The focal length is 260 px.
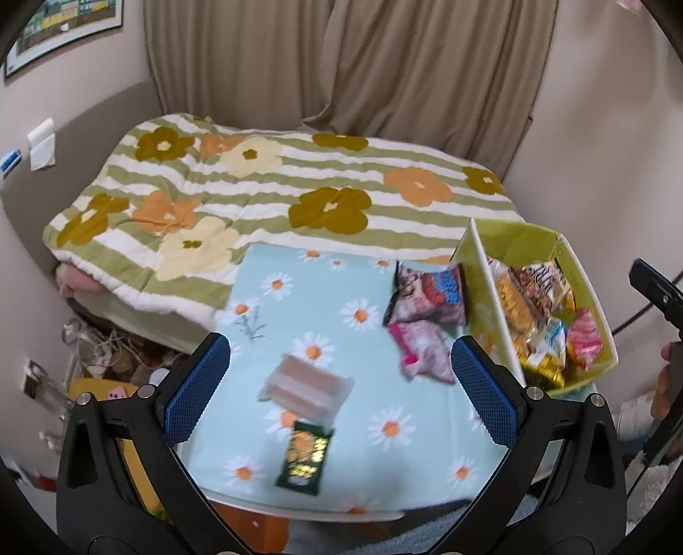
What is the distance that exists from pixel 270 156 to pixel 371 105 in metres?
0.633

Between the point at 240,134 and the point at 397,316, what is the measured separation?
1.270 metres

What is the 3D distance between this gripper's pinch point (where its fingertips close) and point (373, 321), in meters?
0.287

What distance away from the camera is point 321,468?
249 millimetres

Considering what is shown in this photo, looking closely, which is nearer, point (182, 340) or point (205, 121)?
point (182, 340)

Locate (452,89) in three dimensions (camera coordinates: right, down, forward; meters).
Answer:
(0.575, -0.898, 1.071)

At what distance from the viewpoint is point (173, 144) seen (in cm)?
95.9

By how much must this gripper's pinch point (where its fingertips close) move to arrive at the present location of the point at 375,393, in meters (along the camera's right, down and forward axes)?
(0.046, 0.150, 0.200)

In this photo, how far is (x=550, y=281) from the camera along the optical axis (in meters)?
0.327

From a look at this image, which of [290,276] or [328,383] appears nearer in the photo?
[328,383]

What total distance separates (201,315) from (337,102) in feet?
4.000

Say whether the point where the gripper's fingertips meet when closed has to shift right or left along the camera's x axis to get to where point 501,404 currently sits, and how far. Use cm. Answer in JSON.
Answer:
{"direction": "right", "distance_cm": 5.1}

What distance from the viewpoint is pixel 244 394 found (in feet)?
1.006

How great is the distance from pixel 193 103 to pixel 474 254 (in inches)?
65.06

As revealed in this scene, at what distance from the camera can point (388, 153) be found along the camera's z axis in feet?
3.772

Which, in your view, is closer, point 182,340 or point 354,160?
point 182,340

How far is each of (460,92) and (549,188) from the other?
68.7cm

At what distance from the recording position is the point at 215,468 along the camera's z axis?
8.89 inches

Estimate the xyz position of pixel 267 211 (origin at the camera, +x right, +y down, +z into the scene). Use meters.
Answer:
(-0.241, -0.158, 0.809)

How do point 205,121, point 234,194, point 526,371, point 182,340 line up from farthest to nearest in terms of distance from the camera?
point 205,121
point 234,194
point 182,340
point 526,371

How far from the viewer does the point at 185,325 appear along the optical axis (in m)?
0.576

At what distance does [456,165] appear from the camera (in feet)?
3.910

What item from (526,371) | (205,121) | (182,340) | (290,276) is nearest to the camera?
(526,371)

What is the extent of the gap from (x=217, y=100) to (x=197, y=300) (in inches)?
52.98

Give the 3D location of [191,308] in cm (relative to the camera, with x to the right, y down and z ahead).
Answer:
(-34.9, 11.0, 53.0)

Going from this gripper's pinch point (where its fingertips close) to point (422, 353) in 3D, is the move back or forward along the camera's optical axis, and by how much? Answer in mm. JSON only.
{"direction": "forward", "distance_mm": 187}

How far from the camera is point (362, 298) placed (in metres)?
0.434
